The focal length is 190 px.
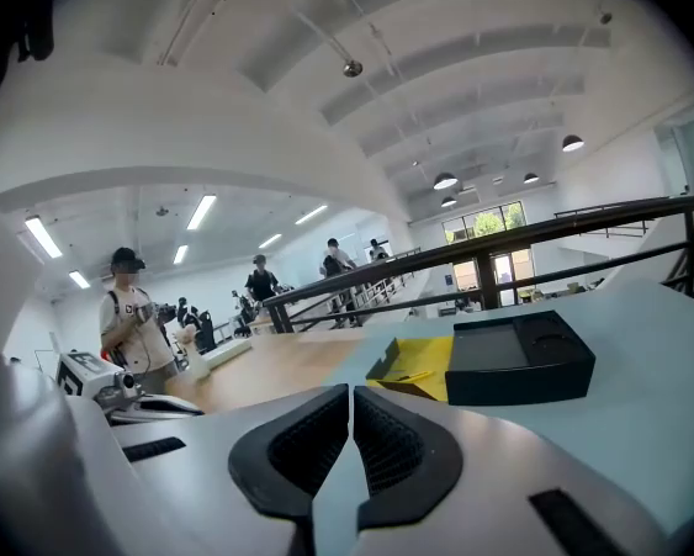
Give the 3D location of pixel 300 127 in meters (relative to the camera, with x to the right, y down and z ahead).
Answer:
(-0.684, -2.209, 2.327)

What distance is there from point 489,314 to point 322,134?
350.7cm

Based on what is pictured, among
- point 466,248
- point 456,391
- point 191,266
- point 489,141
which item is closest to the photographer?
point 456,391

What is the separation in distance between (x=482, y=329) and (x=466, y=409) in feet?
0.622

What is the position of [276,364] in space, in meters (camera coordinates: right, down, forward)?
(-0.319, 0.384, 0.761)

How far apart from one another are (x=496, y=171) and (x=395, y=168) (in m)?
3.529

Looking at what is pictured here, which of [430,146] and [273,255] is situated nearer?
[430,146]

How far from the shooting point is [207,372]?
83.9 centimetres

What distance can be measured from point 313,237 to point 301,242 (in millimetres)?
474

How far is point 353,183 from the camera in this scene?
346.5cm

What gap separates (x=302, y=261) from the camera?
20.117 feet

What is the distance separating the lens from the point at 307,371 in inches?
24.20

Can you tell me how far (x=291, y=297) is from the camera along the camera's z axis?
1.373 meters

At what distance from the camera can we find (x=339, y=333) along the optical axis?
92.0 centimetres

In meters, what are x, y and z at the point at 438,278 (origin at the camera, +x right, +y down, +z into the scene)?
(3.716, -0.038, 7.162)

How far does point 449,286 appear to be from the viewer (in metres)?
7.006

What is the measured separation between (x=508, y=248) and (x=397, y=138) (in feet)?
14.336

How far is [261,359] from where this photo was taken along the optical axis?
34.69 inches

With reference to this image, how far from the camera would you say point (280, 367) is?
27.98 inches

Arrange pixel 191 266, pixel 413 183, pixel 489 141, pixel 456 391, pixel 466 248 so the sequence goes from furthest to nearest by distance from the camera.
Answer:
pixel 413 183
pixel 191 266
pixel 489 141
pixel 466 248
pixel 456 391

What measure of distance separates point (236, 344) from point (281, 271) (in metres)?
5.490

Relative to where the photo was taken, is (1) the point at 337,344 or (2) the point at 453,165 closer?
(1) the point at 337,344

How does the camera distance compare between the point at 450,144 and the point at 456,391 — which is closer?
the point at 456,391
